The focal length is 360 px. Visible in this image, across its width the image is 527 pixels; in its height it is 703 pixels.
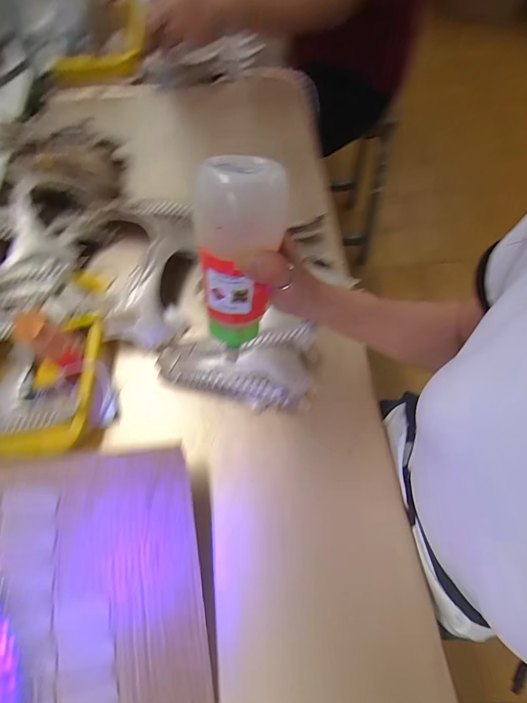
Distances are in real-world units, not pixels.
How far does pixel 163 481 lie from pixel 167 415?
11.6cm

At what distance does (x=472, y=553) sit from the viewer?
24.8cm

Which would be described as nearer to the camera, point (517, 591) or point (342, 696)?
point (517, 591)

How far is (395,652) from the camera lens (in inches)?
15.33

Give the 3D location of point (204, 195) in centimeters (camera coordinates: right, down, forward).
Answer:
(-3.8, -9.5, 23.7)

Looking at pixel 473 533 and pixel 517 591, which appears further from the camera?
pixel 473 533

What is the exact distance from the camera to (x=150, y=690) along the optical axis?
283 mm

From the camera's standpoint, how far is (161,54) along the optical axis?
0.835m

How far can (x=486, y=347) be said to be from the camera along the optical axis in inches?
10.35

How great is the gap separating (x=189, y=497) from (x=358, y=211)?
158.8 centimetres

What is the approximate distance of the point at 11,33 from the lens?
0.789m

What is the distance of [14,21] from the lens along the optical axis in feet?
2.528

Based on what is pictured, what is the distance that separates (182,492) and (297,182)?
116.3 cm

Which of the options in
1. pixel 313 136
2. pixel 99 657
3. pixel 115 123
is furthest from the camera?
pixel 313 136

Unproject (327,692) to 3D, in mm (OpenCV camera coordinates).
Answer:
(71, 376, 361)

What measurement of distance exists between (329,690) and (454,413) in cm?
34.7

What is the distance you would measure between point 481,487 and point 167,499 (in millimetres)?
274

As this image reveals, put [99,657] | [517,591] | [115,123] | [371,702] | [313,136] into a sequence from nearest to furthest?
1. [517,591]
2. [99,657]
3. [371,702]
4. [115,123]
5. [313,136]

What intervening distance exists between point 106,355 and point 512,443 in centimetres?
44.4

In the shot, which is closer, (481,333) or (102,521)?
(481,333)

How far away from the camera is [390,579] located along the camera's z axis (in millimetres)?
427

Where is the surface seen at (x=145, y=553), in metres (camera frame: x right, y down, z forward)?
(-0.116, 0.199, 0.327)

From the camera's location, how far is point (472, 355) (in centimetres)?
27.2
